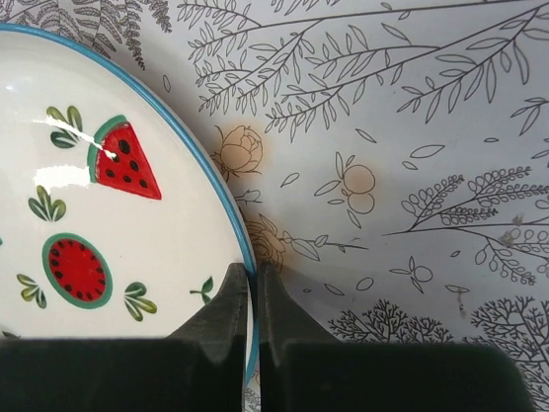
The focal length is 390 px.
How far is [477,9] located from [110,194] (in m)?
0.141

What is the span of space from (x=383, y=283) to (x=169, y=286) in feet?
0.292

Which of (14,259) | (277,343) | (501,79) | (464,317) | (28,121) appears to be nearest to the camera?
(277,343)

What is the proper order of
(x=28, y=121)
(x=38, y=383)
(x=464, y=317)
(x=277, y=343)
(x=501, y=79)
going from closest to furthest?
(x=38, y=383) → (x=277, y=343) → (x=501, y=79) → (x=464, y=317) → (x=28, y=121)

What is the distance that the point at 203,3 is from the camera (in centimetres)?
13.1

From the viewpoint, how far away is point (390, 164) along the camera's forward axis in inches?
4.71

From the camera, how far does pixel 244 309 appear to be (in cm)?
9.7

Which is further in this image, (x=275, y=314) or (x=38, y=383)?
(x=275, y=314)

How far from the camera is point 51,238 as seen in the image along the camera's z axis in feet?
0.592

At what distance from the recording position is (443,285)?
0.124 meters

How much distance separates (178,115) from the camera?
0.491 ft

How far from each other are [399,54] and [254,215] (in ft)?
0.240

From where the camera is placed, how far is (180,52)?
0.462 feet

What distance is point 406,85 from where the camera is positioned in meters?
0.111

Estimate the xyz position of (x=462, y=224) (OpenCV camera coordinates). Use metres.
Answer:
(0.055, 0.006, 0.116)

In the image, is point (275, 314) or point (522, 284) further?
point (522, 284)

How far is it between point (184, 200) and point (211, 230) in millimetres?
16

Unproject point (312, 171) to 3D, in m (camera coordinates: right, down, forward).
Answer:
(0.013, -0.012, 0.132)

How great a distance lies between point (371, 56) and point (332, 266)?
0.070 meters

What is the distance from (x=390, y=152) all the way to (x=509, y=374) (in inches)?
3.66

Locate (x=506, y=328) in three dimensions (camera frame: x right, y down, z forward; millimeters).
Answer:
(71, 38, 119)

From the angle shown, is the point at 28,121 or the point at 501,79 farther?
the point at 28,121

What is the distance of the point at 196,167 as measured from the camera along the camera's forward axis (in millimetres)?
144
